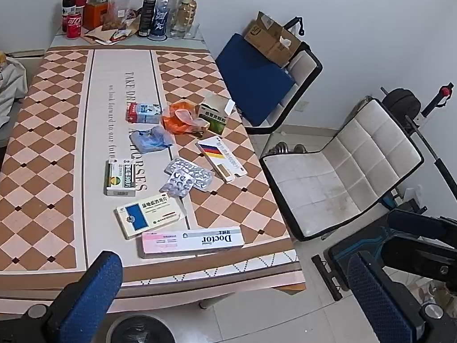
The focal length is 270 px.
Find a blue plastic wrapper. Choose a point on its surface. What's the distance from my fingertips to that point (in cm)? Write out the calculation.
Where the fingertips would meet: at (231, 243), depth ≈ 13.1 cm
Blue plastic wrapper: at (148, 140), depth ≈ 65.4 cm
Ahead = object depth - fingertip depth = 65.4 - 13.1 = 52.3 cm
Right of the fingertips ≈ -20.8 cm
Down from the fingertips ≈ -11.3 cm
Distance = √(ahead² + right² + down²) = √(52.3² + (-20.8)² + (-11.3)²) = 57.4 cm
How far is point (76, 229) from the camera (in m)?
0.47
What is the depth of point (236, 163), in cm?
70.9
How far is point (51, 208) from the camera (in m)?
0.47
